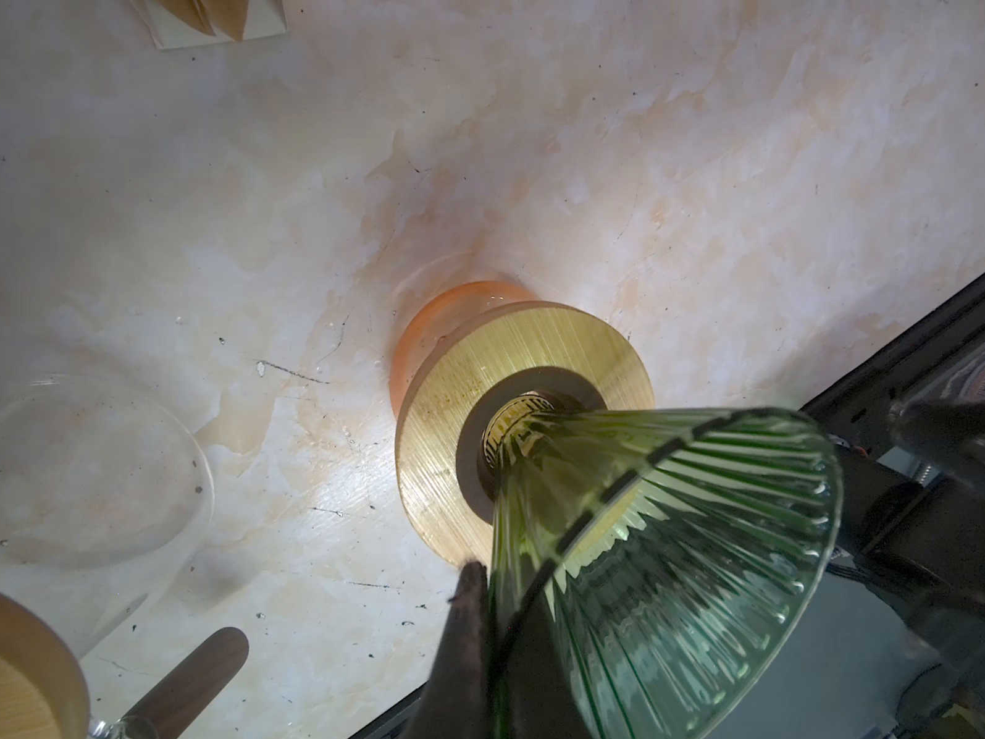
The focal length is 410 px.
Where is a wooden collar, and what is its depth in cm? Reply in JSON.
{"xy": [533, 359], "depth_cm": 14.0}
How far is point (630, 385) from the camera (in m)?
0.155
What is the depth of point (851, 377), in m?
0.332
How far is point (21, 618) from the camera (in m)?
0.105
